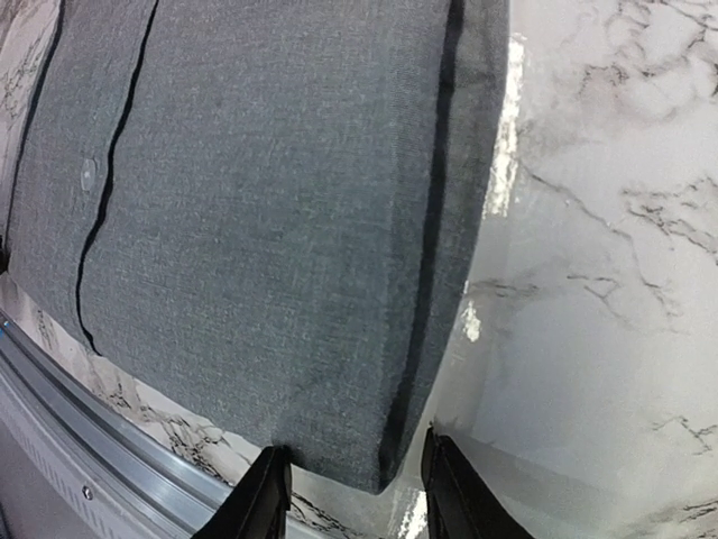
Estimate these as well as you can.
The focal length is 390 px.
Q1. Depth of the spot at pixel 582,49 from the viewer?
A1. It's about 3.0 inches away.

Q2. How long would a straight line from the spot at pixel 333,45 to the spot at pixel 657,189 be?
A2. That's roughly 3.5 inches.

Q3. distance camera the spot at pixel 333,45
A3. The depth is 3.5 inches.

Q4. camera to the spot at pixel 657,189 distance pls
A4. Depth: 2.8 inches.

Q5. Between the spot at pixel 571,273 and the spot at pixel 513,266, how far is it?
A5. ~0.6 inches

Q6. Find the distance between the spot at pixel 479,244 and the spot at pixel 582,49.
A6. Around 2.4 inches, point to point.

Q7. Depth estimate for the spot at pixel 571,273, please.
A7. It's 3.2 inches away.

